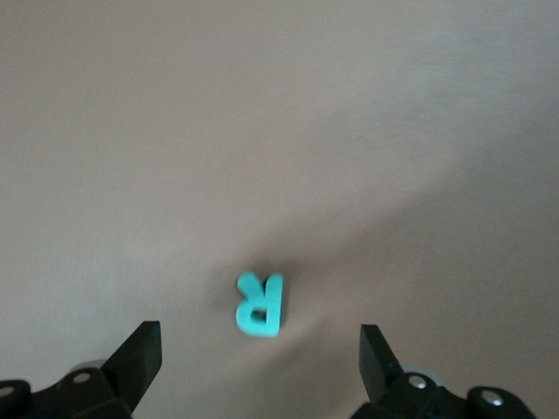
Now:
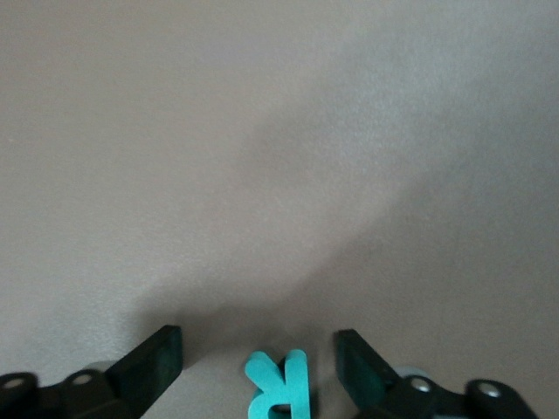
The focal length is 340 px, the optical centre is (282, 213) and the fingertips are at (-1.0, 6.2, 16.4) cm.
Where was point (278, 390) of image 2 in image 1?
[259, 300]
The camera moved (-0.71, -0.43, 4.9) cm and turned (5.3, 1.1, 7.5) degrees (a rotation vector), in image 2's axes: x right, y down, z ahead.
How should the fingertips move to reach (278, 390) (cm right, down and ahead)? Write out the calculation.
Same point in image 1: (259, 300)
Lens distortion: small
With the camera's turn undone = (259, 300) rotated by (-5.3, -1.1, -7.5) degrees = (266, 337)
Shift in y = 337 - 390 = -53 px
Pixels from centre = 337 - 213 = 124 px
Depth = (focal length * move down - pixels from centre * move ahead) / shift = (340 * (-0.43) - 124 * 4.9) / (-53) = (-146.2 - 607.6) / (-53) = -753.8 / (-53) = 14.2 cm
Right of the camera = (x - centre x) * depth / focal length = (278 - 282) * 14.2 / 340 = -0.2 cm
Down from the camera = (y - centre y) * depth / focal length = (390 - 213) * 14.2 / 340 = 7.4 cm
From the fingertips = (right, down, depth) - fingertips = (-0.2, 7.4, 14.2) - (-1.0, 6.2, 16.4) = (0.8, 1.2, -2.2) cm
Would the fingertips close on that exact spot? maybe
